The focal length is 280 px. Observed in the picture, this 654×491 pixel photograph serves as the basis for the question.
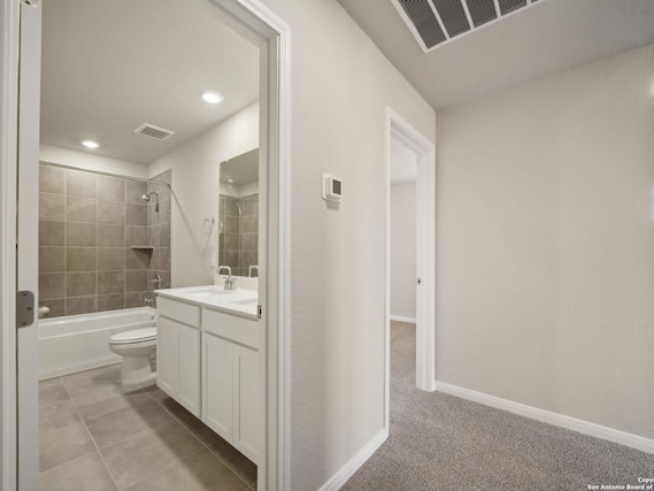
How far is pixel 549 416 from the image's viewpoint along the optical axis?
203 centimetres

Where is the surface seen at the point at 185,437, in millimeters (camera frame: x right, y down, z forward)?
(-921, 1246, 1818)

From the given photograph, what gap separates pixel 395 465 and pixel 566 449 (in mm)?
1066

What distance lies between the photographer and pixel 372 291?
1740 millimetres

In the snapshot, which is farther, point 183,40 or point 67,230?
point 67,230

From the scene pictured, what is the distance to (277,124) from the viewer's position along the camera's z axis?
1149mm

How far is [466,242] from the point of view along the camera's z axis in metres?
2.40

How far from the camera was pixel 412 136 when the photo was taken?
2181 mm

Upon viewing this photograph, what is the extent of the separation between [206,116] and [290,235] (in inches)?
83.2

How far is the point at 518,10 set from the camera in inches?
57.8

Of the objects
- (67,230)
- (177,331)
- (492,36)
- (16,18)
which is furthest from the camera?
(67,230)

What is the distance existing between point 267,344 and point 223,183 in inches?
78.6

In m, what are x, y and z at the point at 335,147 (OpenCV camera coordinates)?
(0.04, -0.49, 1.44)

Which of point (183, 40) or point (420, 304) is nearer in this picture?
point (183, 40)

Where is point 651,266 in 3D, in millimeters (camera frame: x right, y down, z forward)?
(1912, 123, 1749)

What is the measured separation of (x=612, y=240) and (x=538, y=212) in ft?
1.40

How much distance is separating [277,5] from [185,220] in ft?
8.61

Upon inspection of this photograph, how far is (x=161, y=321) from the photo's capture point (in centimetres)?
222

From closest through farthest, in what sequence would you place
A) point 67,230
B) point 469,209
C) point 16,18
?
point 16,18 → point 469,209 → point 67,230

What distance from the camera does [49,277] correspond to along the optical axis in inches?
126

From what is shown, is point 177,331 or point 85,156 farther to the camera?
point 85,156

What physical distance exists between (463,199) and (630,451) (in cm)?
186

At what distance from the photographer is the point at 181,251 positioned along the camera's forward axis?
3266mm
